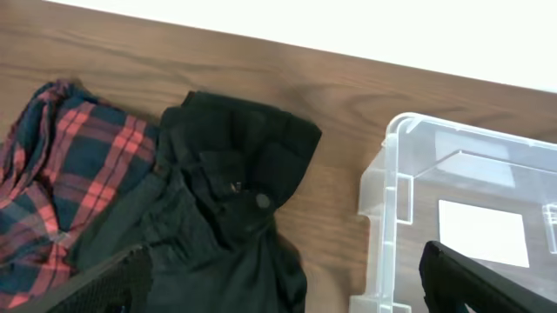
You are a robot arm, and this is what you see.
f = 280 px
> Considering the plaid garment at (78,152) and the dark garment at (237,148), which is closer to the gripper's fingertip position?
The dark garment
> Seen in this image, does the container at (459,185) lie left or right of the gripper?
Right
